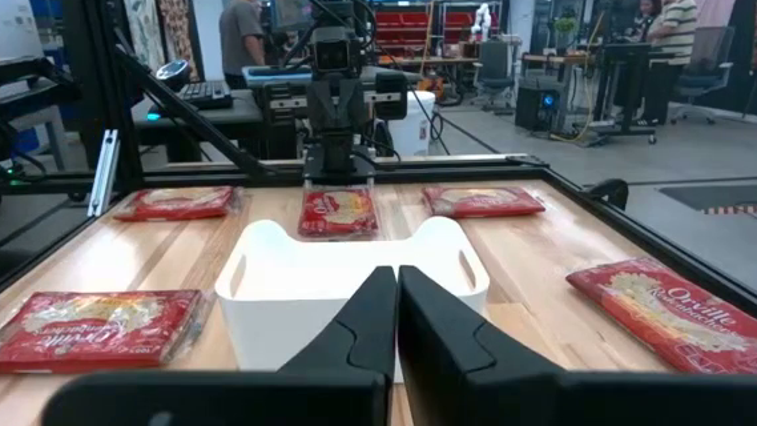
Q: Break down the path from the hand to the popcorn bag at pixel 679,314 into its three gripper-frame parts.
A: 0.267 m right; 0.155 m down; 0.218 m forward B: 0.267 m left; 0.155 m up; 0.218 m forward C: 0.267 m right; 0.155 m up; 0.218 m forward D: 0.267 m left; 0.155 m down; 0.218 m forward
A: A: 0.267 m right; 0.155 m down; 0.218 m forward
